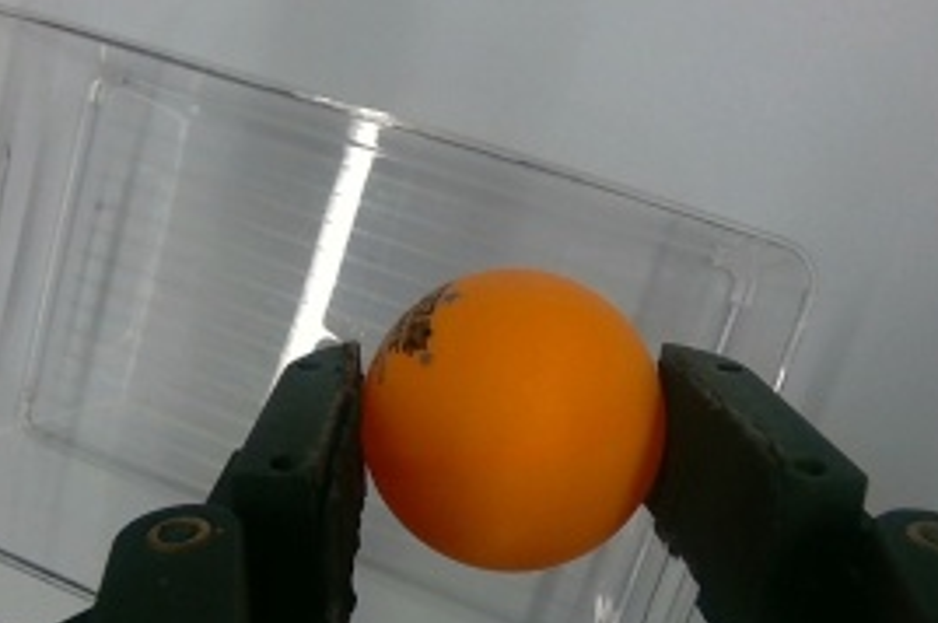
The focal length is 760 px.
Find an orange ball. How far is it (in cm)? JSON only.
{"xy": [512, 418], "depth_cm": 7.5}
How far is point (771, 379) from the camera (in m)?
0.256
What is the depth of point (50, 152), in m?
0.304
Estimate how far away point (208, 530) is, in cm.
6.7
